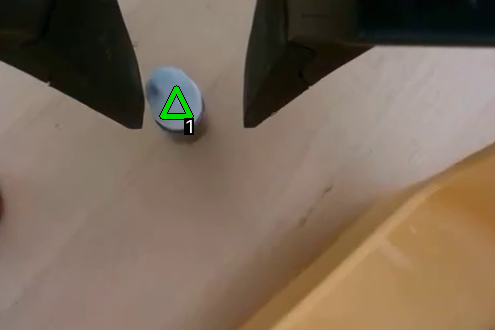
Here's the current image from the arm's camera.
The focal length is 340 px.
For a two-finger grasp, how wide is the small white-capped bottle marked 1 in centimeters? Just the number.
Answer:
1.7
